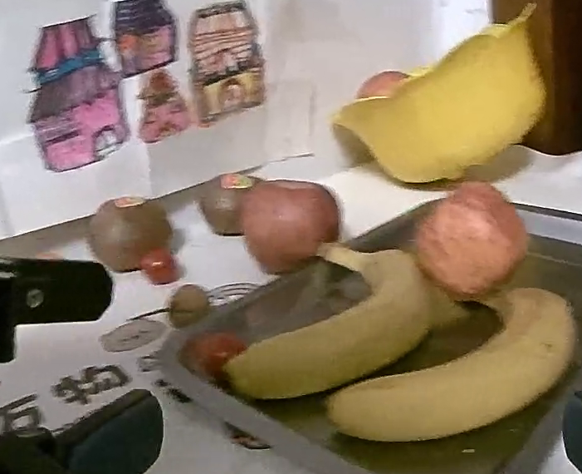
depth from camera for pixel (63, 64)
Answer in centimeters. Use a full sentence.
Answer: The range from the camera to pixel (63, 64) is 43.4 centimeters.
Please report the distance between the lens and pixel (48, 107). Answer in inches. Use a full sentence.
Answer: The camera sees pixel (48, 107) at a depth of 17.2 inches.
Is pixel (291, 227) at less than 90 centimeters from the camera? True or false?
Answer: true
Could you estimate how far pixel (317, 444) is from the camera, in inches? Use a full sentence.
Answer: Pixel (317, 444) appears at a camera distance of 9.6 inches.
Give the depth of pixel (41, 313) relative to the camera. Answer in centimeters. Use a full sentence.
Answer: The range from the camera to pixel (41, 313) is 16.4 centimeters.
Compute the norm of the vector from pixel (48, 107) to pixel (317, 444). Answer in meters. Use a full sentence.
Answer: The segment joining pixel (48, 107) and pixel (317, 444) has a length of 0.326 meters.
